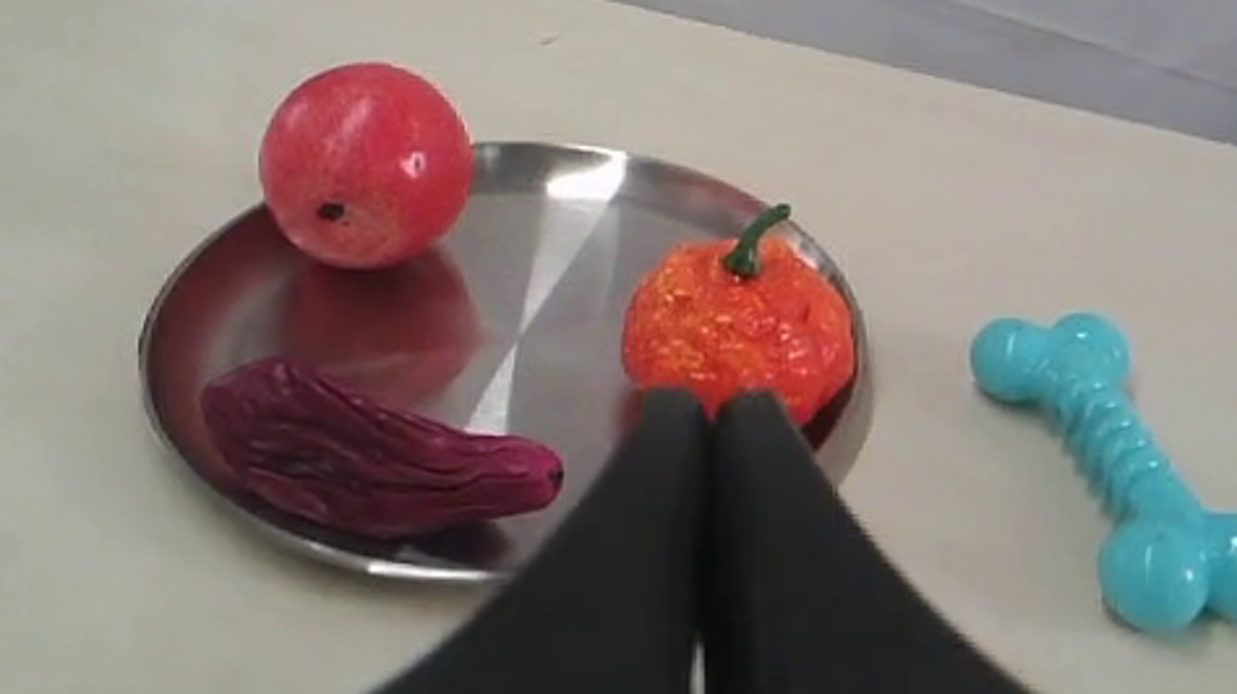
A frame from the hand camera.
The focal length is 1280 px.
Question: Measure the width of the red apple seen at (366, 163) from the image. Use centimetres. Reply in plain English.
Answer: The red apple seen at (366, 163) is roughly 8.1 cm across.

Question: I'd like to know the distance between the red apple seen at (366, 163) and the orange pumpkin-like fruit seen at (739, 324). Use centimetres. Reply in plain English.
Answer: The distance from the red apple seen at (366, 163) to the orange pumpkin-like fruit seen at (739, 324) is 15.7 cm.

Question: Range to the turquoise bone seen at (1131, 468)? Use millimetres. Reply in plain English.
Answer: The z-distance from the camera to the turquoise bone seen at (1131, 468) is 416 mm.

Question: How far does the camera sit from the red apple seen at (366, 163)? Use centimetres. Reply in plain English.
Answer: In this image, the depth of the red apple seen at (366, 163) is roughly 48.2 cm.

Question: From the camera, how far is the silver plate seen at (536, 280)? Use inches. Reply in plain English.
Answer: Looking through the camera, the silver plate seen at (536, 280) is about 20.6 in away.

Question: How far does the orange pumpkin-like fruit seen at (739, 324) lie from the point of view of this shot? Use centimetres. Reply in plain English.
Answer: The camera sees the orange pumpkin-like fruit seen at (739, 324) at a depth of 43.0 cm.

